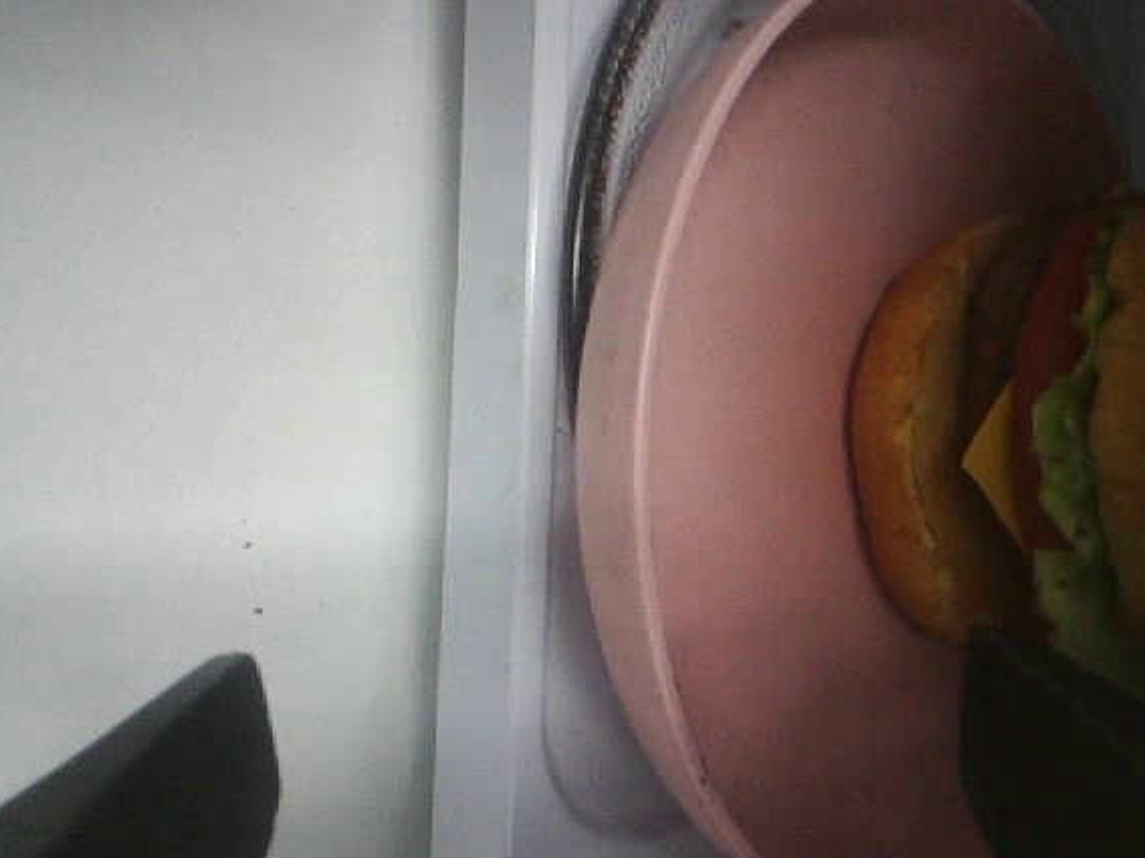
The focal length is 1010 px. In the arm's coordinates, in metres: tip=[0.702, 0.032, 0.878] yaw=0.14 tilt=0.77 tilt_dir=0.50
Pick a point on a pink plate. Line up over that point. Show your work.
Pink plate: pixel (851, 130)
Going straight down, the gripper lands at: (222, 559)
Offset right in the image ≈ 0.117 m
Offset up in the image ≈ 0.088 m
Image right, in the arm's axes = (cos(yaw), sin(yaw)) = (cos(0.14), sin(0.14)) = (0.990, 0.140)
Image up, in the arm's axes = (-sin(yaw), cos(yaw)) = (-0.140, 0.990)
Move = offset right × image right + offset up × image up = 0.117 × (0.990, 0.140) + 0.088 × (-0.140, 0.990) = (0.104, 0.103) m
New position = tip + move = (0.702, 0.032) + (0.104, 0.103) = (0.806, 0.135) m
Distance to move = √(0.104² + 0.103²) = 0.146 m
Lined up before the move (within 0.02 m)? 0.146 ≥ 0.02, so no
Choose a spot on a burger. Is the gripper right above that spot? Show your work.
Burger: pixel (1049, 394)
Going straight down, the gripper lands at: (222, 559)
Offset right in the image ≈ 0.108 m
Offset up in the image ≈ 0.033 m
Image right, in the arm's axes = (cos(yaw), sin(yaw)) = (cos(0.14), sin(0.14)) = (0.990, 0.140)
Image up, in the arm's axes = (-sin(yaw), cos(yaw)) = (-0.140, 0.990)
Move = offset right × image right + offset up × image up = 0.108 × (0.990, 0.140) + 0.033 × (-0.140, 0.990) = (0.102, 0.048) m
New position = tip + move = (0.702, 0.032) + (0.102, 0.048) = (0.804, 0.080) m
Distance to move = √(0.102² + 0.048²) = 0.113 m
Lined up (within 0.02 m)? 0.113 ≥ 0.02, so no
